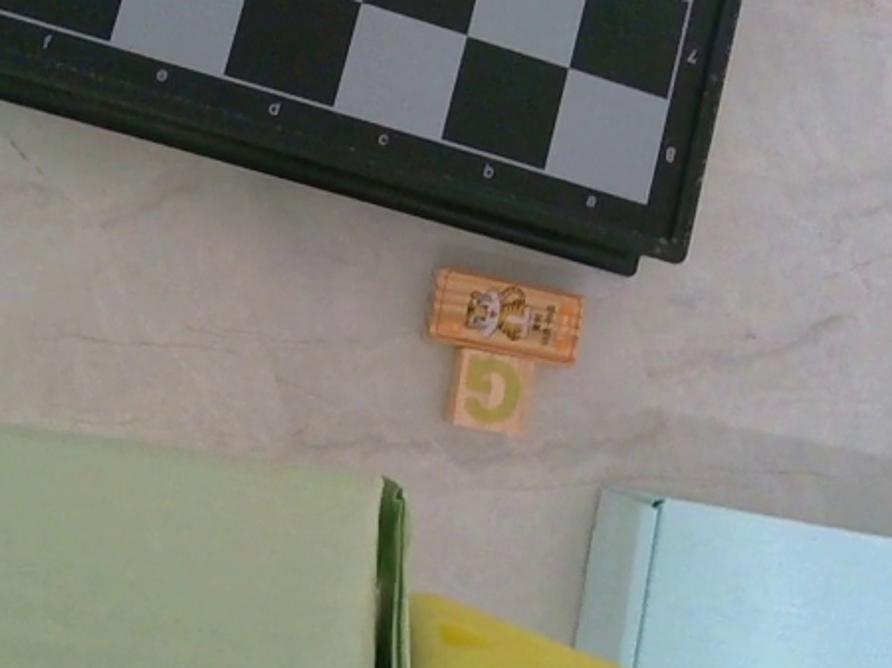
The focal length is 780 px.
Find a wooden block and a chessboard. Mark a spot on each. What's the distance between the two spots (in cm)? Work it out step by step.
Wooden block: pixel (494, 316), depth ≈ 30.5 cm
Chessboard: pixel (472, 44), depth ≈ 28.1 cm
Offset across the image ≈ 9.8 cm
Depth offset = 30.5 - 28.1 = 2.4 cm
Total distance = √(offset across the image² + depth offset²) = √(9.8² + 2.4²) = 10.1 cm
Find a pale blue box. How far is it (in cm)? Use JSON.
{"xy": [843, 645], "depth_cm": 28.7}
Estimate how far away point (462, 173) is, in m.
0.28
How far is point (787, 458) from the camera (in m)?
0.33
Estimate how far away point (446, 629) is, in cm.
7.9
